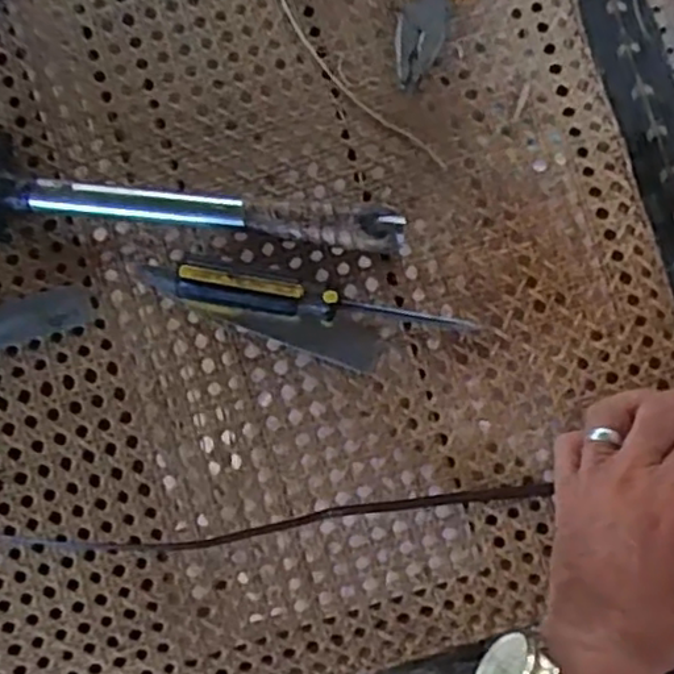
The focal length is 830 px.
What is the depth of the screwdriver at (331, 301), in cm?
44.8
